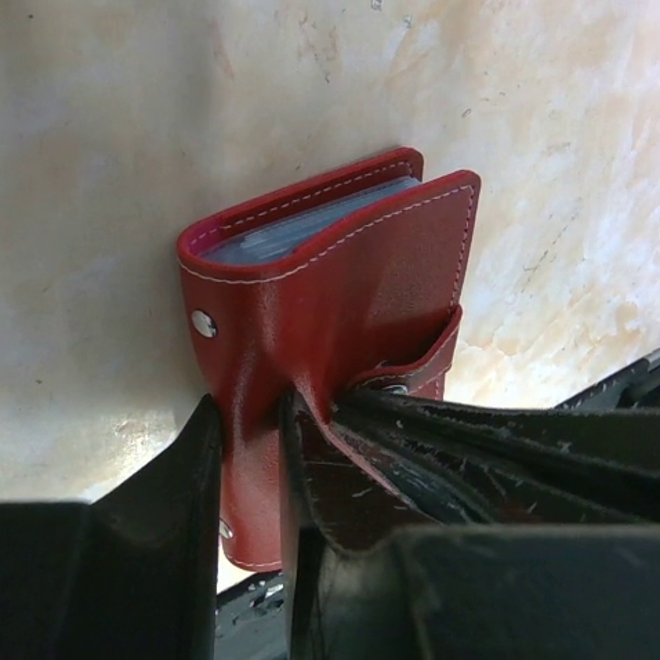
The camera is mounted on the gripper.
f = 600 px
The holder seen at (336, 274) lies roughly 4 centimeters from the fingertips.
